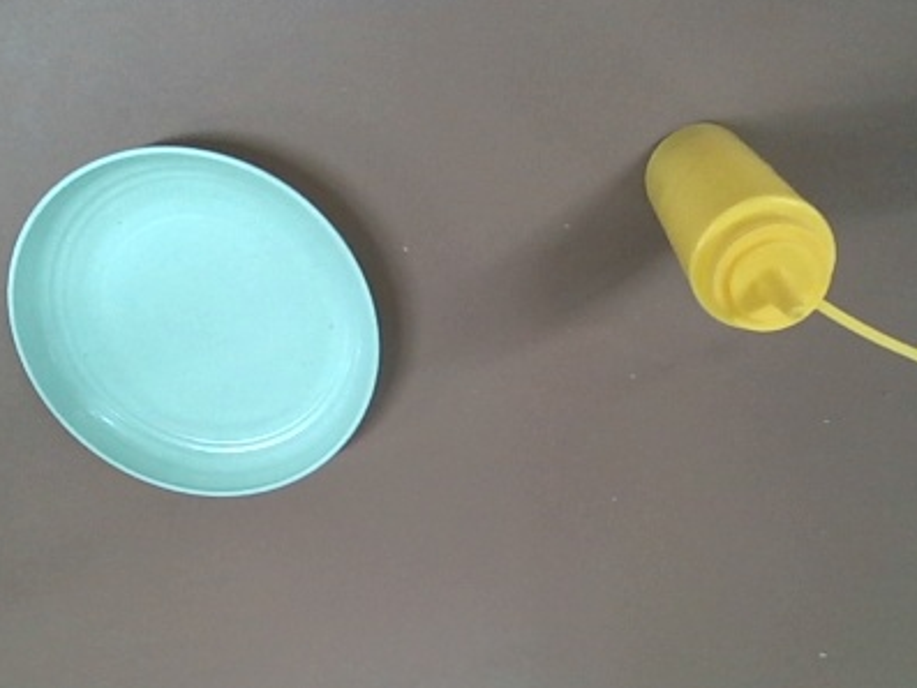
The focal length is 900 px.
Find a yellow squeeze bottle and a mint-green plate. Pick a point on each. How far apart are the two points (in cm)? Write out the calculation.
Yellow squeeze bottle: pixel (756, 248), depth: about 30.8 cm
Mint-green plate: pixel (195, 324), depth: about 50.2 cm
Difference across the image: about 23.6 cm
Depth difference = 50.2 - 30.8 = 19.4 cm
Total distance = sqrt(difference across the image^2 + depth difference^2) = sqrt(23.6^2 + 19.4^2) = 30.6 cm
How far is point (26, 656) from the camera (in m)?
0.70
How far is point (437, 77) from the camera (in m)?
0.42
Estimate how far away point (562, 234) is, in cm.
46.1
